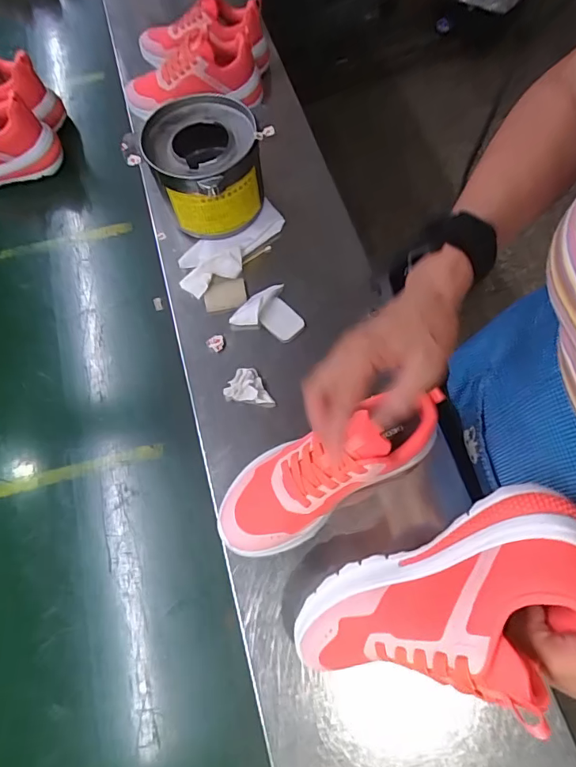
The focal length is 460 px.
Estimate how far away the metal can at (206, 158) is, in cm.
60.1
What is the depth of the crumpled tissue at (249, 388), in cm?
54.3
